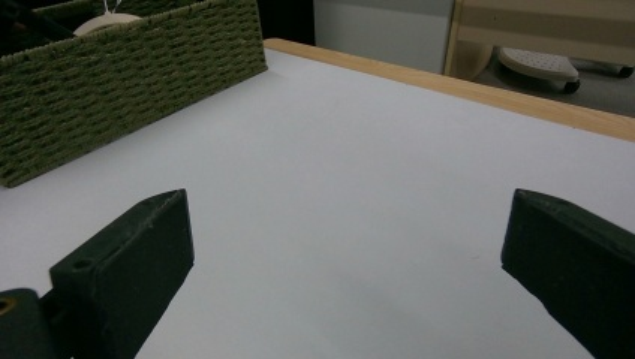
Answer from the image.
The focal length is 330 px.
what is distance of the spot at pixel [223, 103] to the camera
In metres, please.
0.458 m
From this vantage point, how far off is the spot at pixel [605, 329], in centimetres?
6.9 cm
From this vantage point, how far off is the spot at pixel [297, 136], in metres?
0.374 m
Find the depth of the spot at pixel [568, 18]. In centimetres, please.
109.7 cm
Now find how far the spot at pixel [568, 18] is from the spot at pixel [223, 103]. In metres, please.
1.253 m
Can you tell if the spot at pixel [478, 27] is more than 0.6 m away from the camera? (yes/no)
yes
